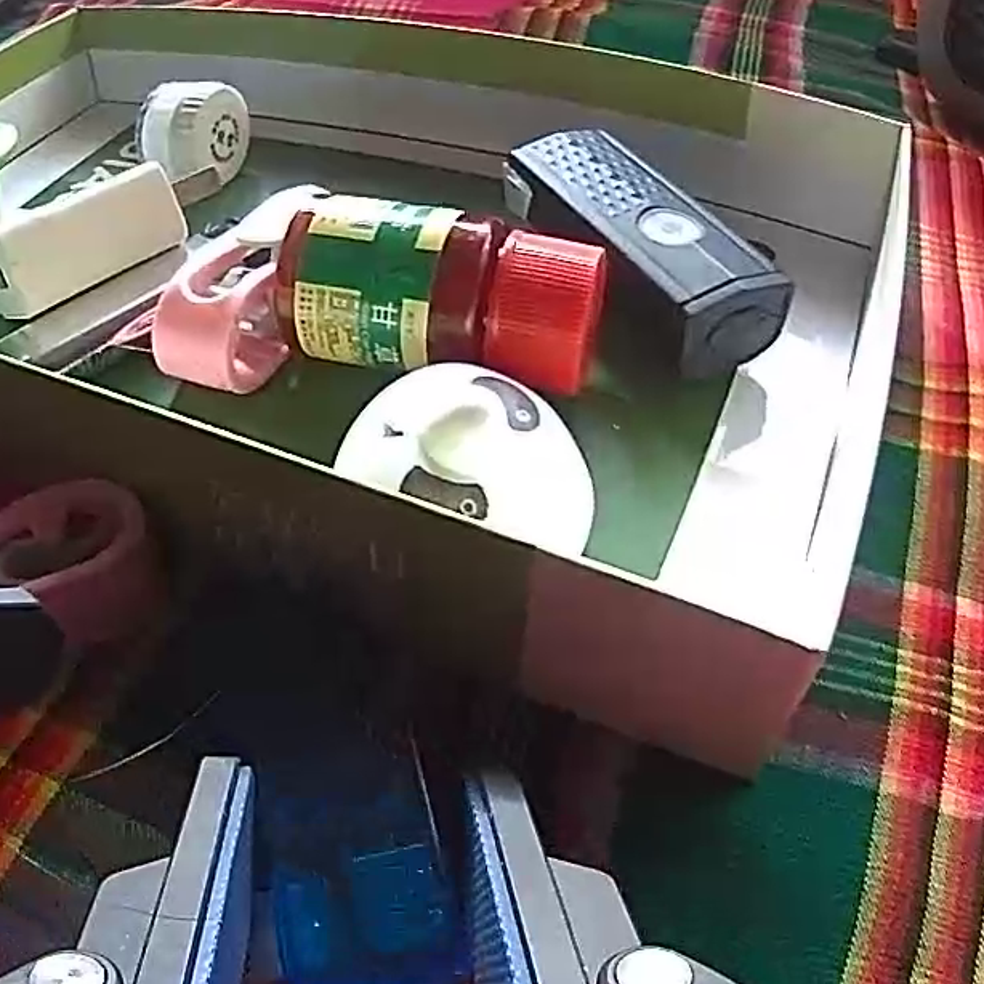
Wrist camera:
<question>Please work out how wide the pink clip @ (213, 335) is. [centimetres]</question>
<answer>approx. 2.4 cm</answer>
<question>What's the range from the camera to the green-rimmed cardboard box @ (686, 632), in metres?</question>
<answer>approx. 0.113 m</answer>
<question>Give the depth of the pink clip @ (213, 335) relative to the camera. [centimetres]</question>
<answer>approx. 17.5 cm</answer>
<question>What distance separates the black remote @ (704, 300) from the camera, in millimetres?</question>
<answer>approx. 163 mm</answer>
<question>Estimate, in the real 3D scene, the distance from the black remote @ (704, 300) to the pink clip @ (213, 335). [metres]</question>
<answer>approx. 0.088 m</answer>
